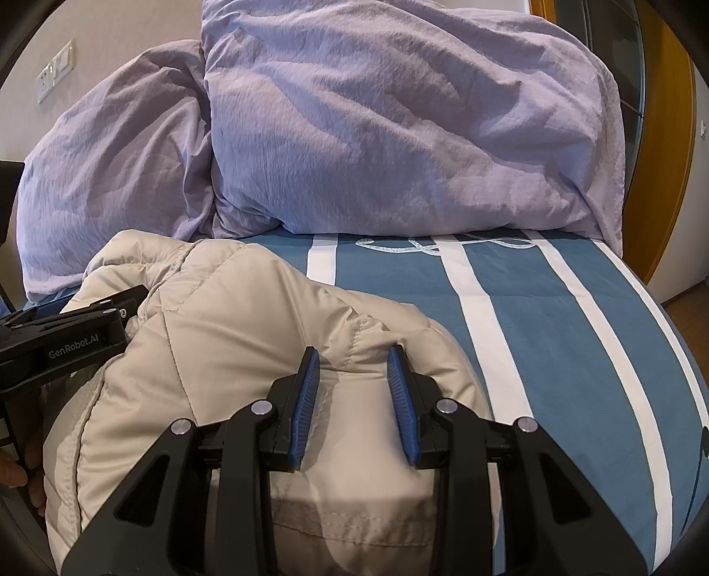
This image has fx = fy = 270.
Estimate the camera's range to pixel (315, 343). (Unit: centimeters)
12.2 cm
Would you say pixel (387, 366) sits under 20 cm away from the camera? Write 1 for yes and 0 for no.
1
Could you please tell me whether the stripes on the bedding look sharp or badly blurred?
The stripes on the bedding look reasonably sharp, with clearly visible edges.
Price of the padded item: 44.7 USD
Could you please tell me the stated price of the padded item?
44.7 USD
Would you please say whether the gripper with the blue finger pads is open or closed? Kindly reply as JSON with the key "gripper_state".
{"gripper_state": "open"}
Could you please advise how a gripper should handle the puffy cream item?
Please pinch a fold of the soft fabric gently and lift it slowly, so that it does not snag or tear.
